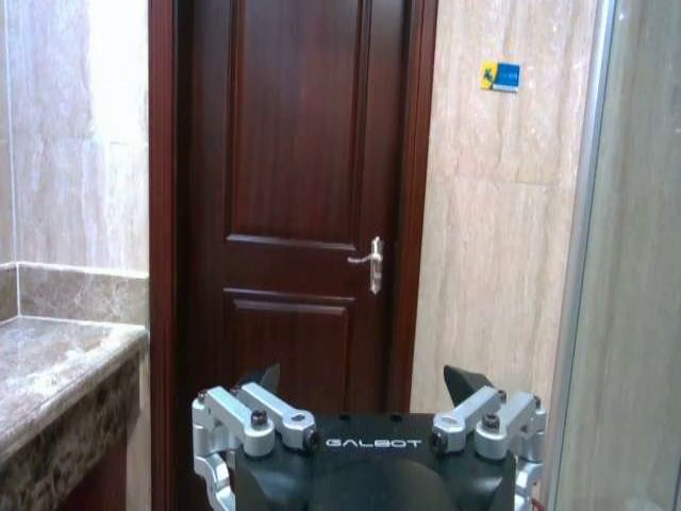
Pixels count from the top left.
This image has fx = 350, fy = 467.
The length of the blue-and-yellow sticker at [497, 75] is about 123mm.
Measured from the camera, the door handle at [375, 258] is 1157mm away.
